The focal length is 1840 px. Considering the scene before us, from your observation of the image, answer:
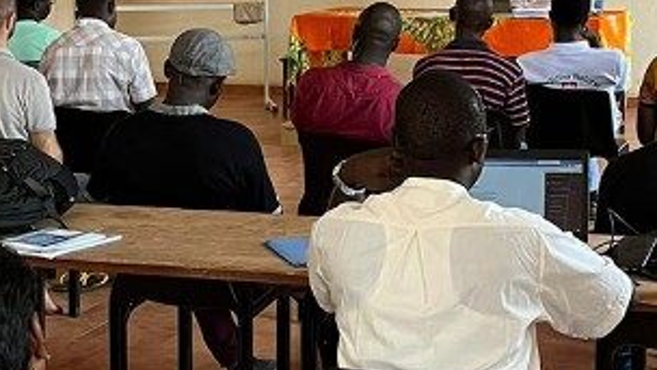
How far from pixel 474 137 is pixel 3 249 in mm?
1111

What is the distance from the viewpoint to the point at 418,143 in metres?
3.05

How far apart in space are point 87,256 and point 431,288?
114 cm

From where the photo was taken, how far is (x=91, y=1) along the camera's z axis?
723cm

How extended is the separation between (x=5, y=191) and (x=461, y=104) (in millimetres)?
1429

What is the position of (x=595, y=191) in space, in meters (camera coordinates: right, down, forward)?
(0.68, 0.02, 4.72)

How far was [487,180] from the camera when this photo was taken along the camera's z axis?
3865mm

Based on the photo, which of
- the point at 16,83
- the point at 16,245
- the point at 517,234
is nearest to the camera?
the point at 517,234

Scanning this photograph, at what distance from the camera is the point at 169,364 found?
18.9ft

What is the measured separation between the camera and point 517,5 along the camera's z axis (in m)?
10.7

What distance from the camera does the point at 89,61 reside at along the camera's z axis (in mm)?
6680

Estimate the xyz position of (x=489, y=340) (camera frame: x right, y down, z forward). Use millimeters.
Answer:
(256, 248, 2939)

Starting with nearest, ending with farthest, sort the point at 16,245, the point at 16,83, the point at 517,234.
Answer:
1. the point at 517,234
2. the point at 16,245
3. the point at 16,83

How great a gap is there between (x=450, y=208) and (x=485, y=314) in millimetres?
177

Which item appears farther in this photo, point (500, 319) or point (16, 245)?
point (16, 245)

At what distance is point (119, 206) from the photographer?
4.60 m

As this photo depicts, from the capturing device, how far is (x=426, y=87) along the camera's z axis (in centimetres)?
311

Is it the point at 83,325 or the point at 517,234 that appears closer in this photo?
the point at 517,234

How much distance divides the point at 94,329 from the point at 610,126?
1.98m

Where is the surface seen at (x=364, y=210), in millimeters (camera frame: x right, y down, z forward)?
(58, 42, 3005)

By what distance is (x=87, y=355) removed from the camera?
5909mm

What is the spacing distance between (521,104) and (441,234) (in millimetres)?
3581
